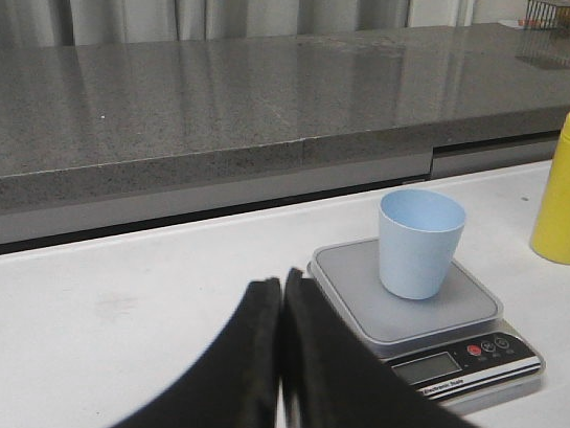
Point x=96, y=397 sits 42.5 cm from the camera.
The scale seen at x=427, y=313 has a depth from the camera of 46.6 cm.
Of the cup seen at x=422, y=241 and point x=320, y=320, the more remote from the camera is the cup seen at x=422, y=241.
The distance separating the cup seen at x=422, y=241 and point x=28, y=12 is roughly 95.3 cm.
